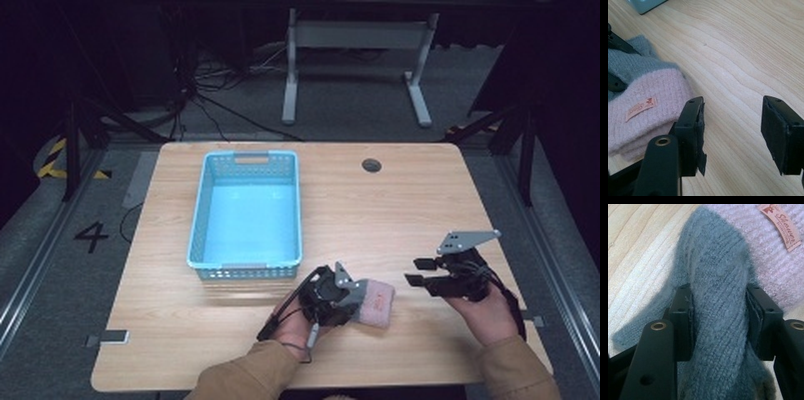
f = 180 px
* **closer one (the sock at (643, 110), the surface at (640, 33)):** the sock at (643, 110)
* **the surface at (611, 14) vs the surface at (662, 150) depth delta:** 199 millimeters
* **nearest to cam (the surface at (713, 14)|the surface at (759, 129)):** the surface at (759, 129)
